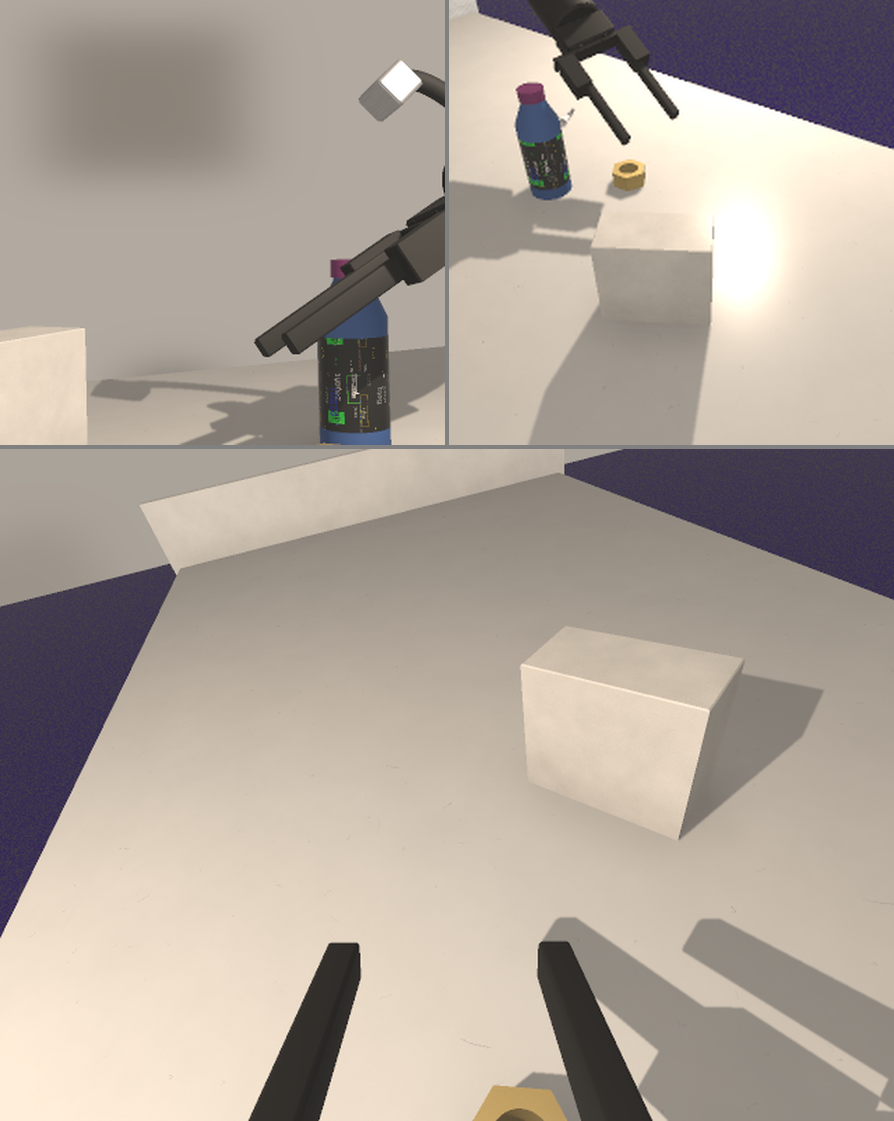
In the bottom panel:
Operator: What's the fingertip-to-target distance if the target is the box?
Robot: Roughly 16.1 centimeters
